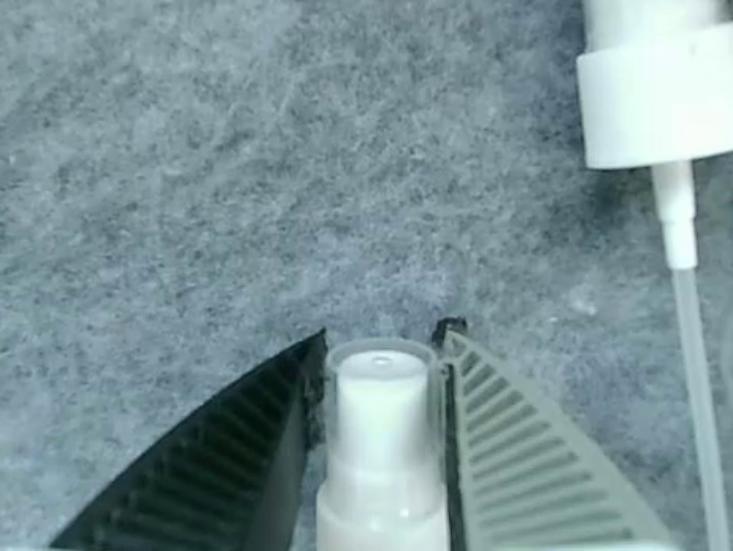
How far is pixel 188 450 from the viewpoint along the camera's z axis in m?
0.103

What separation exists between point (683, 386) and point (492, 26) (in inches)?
2.76

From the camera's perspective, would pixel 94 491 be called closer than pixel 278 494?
No

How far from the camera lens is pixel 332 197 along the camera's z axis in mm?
123

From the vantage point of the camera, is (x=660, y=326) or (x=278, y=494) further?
(x=660, y=326)

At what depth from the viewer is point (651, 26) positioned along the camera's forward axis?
94mm

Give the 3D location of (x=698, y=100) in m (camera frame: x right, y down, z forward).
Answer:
(0.044, -0.023, 0.095)

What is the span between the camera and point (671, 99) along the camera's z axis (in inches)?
3.74

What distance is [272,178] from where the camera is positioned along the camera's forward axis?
0.123m

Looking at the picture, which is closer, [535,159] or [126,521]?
[126,521]

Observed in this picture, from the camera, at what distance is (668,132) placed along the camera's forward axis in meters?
0.096

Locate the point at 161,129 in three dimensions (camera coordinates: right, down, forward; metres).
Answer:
(-0.035, -0.025, 0.122)

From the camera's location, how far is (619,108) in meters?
0.098

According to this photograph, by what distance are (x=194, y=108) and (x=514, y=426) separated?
7.3 centimetres

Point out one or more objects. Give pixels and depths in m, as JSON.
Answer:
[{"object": "dip tube", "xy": [695, 396], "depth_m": 0.127}]

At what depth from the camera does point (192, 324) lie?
131mm

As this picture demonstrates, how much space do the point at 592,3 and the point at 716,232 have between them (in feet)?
0.150
